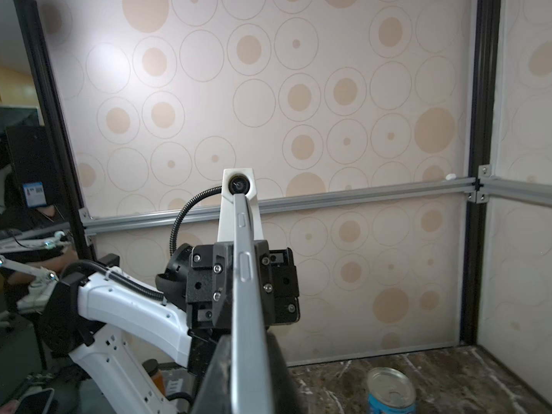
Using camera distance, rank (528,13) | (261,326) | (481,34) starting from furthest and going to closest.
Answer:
1. (481,34)
2. (528,13)
3. (261,326)

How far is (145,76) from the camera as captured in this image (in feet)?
1.895

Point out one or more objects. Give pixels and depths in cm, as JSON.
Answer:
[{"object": "blue tin can", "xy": [392, 399], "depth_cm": 50.6}]

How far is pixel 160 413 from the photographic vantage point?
15.77 inches

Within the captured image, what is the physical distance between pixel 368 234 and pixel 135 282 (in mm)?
591

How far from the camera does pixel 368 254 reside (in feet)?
2.451

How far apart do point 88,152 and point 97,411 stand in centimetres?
60.1

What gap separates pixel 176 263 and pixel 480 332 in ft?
2.904

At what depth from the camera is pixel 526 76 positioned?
59.5cm

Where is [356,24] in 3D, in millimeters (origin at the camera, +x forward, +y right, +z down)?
(618, 185, -401)

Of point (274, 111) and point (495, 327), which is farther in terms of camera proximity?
point (495, 327)

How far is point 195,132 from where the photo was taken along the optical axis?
619 mm

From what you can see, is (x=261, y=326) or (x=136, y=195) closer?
(x=261, y=326)

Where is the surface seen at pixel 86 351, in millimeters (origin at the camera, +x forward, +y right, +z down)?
(340, -267, 189)

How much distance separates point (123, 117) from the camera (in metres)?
0.590

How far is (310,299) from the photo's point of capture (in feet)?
2.474

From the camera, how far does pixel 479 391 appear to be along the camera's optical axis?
2.104ft

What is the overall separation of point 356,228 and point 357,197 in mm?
88
